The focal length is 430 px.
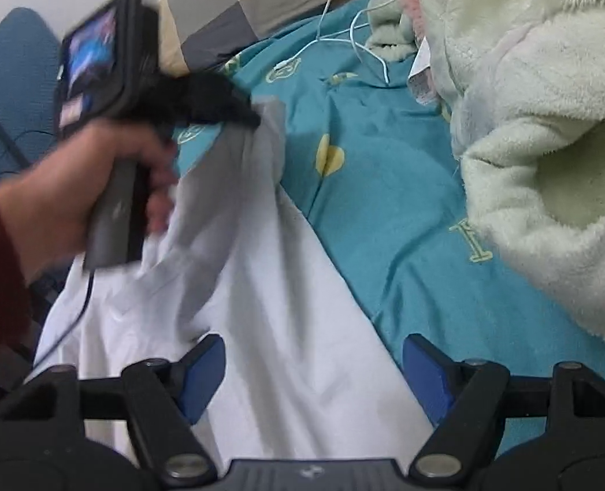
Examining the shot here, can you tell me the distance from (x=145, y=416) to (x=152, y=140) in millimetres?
237

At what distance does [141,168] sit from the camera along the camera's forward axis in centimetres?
26.8

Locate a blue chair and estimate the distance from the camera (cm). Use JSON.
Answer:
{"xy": [0, 72], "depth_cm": 106.9}

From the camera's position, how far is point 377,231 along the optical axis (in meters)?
0.345

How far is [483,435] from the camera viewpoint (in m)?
0.063

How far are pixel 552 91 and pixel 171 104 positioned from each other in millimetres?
241

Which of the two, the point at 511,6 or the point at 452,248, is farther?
the point at 452,248

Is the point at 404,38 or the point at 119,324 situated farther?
the point at 404,38

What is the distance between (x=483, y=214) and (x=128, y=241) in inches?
8.00

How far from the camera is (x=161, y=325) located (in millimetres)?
350

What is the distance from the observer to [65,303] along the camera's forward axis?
1.648 feet

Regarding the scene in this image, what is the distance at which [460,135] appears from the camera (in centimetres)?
28.8

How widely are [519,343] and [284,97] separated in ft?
1.607

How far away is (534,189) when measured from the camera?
0.152 meters

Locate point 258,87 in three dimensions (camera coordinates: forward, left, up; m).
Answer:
(0.699, 0.076, 0.270)

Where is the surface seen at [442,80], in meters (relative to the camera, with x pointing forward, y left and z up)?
(0.297, -0.106, 0.126)

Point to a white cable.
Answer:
(353,15)

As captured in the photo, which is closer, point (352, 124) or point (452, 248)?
point (452, 248)

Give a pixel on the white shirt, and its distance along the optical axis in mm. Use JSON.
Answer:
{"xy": [284, 322], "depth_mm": 294}

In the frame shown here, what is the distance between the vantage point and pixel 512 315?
25.5 cm
